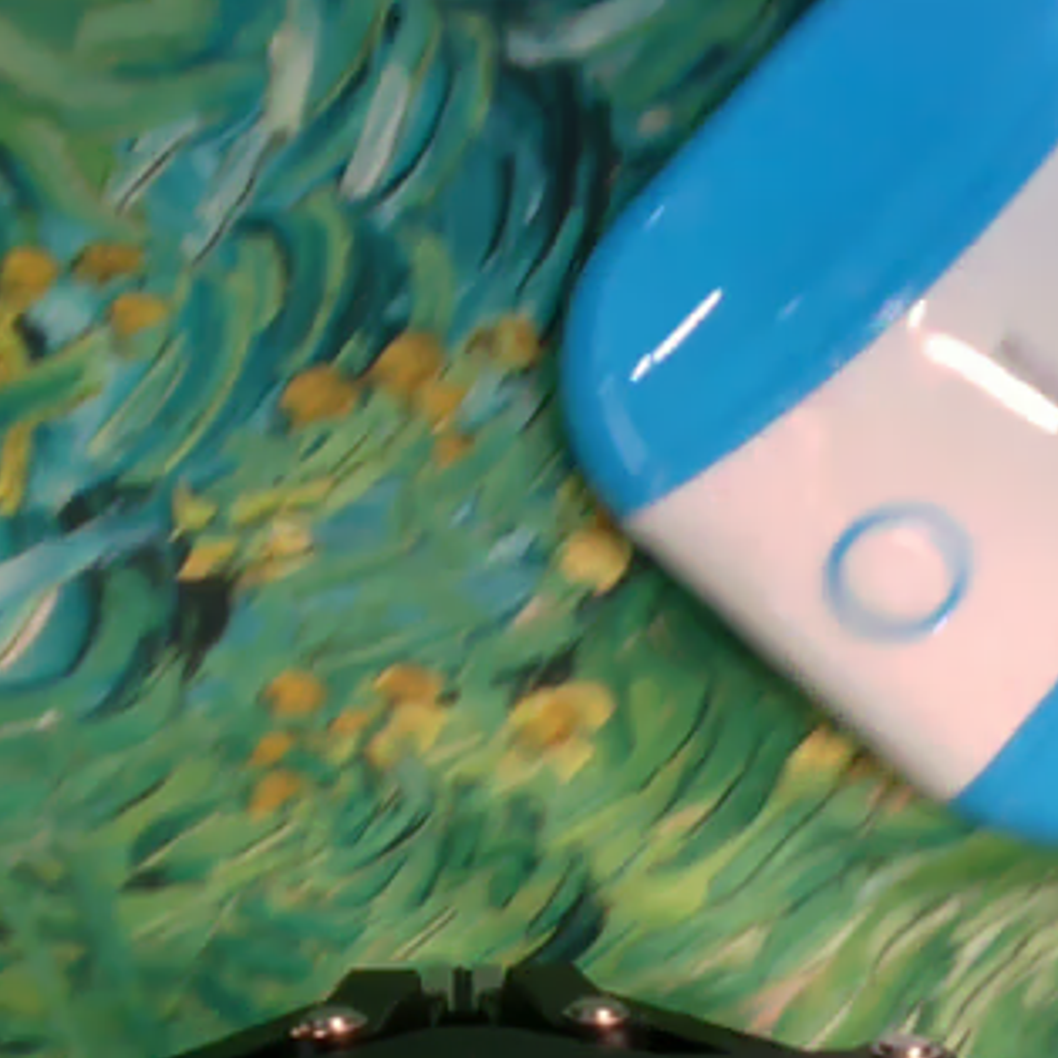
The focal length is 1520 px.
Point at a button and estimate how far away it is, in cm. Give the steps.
Pixel: (901, 561)
Endpoints: (827, 572), (968, 572)
Size in the image = 968 - 827 = 141 px
Physical size ~ 2.8 cm
Distance from the camera = focal length * physical size / size in the image = 1520 * 2.8 / 141 = 30.2 cm
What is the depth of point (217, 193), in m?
0.322
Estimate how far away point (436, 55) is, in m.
0.317
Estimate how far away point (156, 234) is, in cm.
32.4
